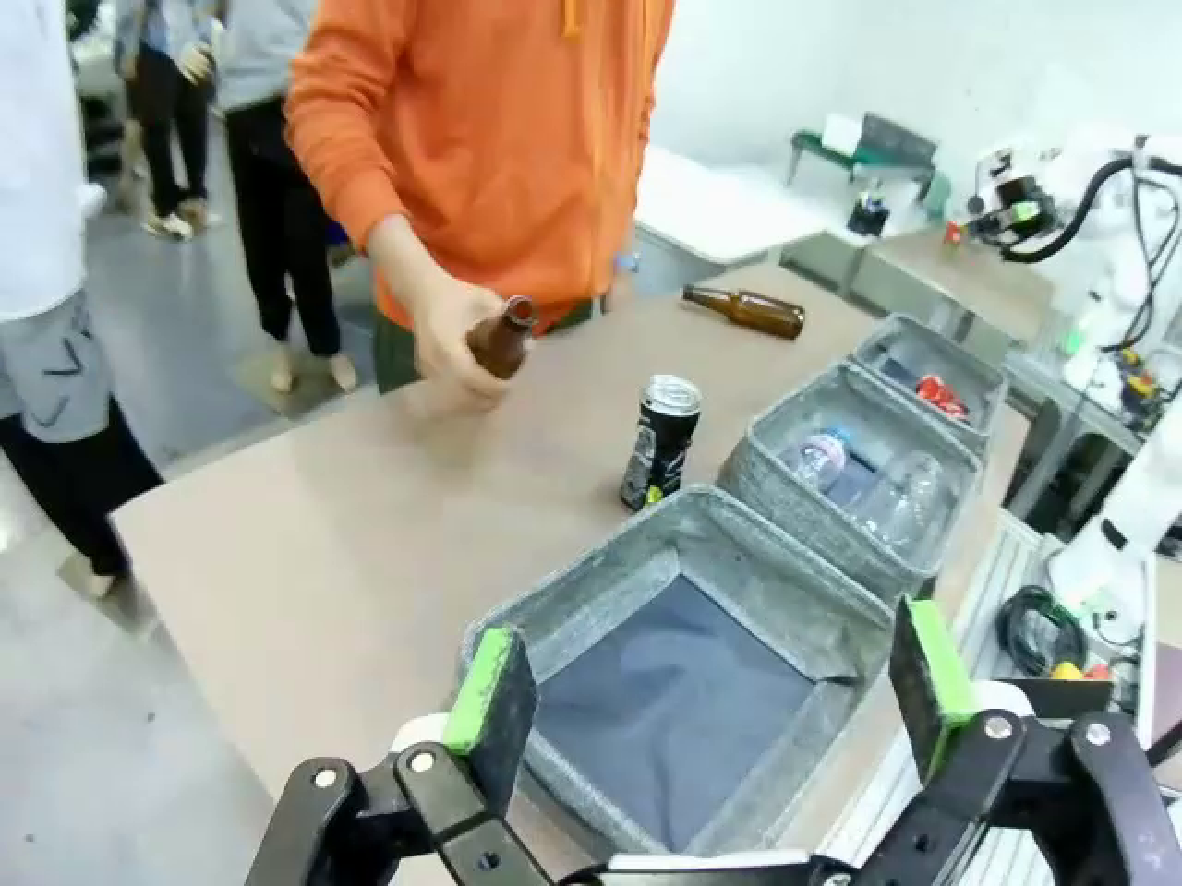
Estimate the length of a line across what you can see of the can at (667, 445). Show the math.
True span ≈ 4.6 cm
Edges: (637, 439), (686, 450)
Span in the image = √((686 − 637)² + (450 − 439)²) = 50 px
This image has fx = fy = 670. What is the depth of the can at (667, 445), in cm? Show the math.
Distance = focal length × true span / span in the image = 670 × 4.6 / 50 = 61.6 cm
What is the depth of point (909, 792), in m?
0.60
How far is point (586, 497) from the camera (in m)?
0.65
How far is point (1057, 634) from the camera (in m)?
0.80
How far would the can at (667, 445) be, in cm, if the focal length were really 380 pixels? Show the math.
Distance = focal length × true span / span in the image = 380 × 4.6 / 50 = 35.0 cm
